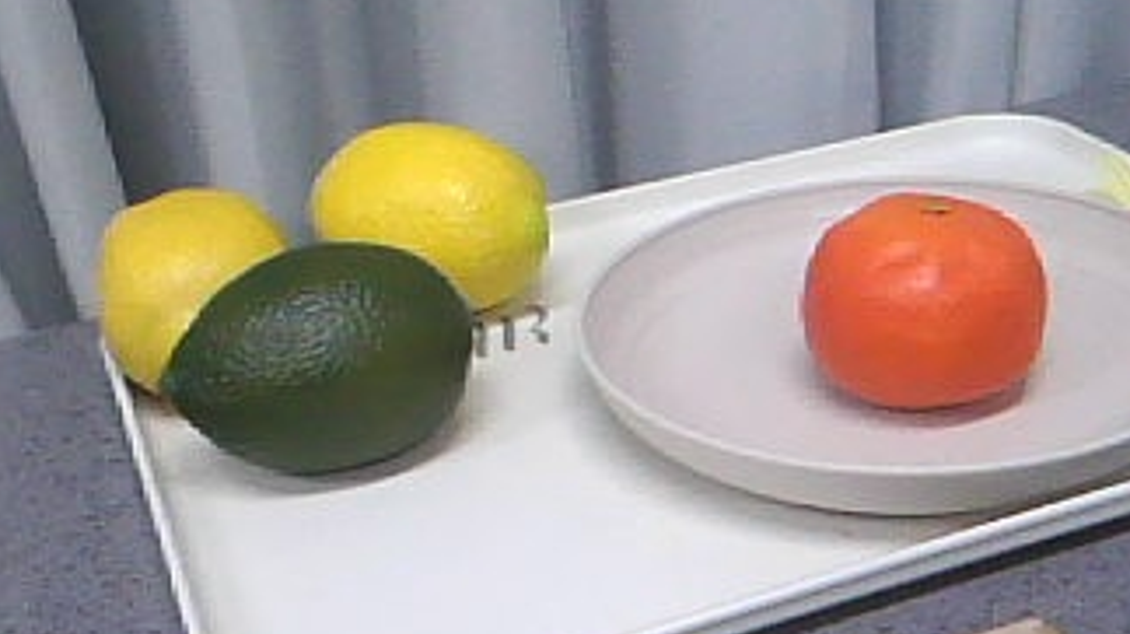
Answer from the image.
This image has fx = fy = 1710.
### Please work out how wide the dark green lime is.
8.1 centimeters.

